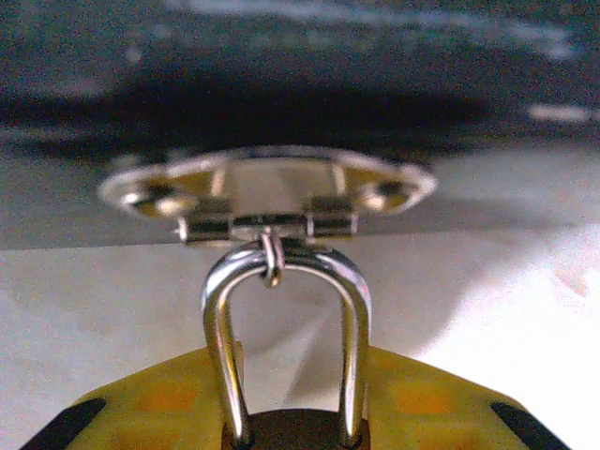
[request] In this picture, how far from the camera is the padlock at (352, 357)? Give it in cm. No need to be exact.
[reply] 7 centimetres
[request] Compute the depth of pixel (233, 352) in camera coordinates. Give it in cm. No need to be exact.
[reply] 7 centimetres
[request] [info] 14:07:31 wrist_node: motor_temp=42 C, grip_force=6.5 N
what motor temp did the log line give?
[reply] 42 c
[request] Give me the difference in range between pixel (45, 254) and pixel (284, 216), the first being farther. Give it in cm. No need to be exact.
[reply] 3 centimetres
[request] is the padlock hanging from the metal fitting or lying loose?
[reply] it's hanging from the small metal loop on the fitting.
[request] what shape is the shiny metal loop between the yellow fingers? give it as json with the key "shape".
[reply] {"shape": "upside-down u"}
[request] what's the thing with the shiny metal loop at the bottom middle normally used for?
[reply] it's a padlock, normally used to lock something so it can't be opened without a key or code.
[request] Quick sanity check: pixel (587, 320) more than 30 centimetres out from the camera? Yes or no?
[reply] No
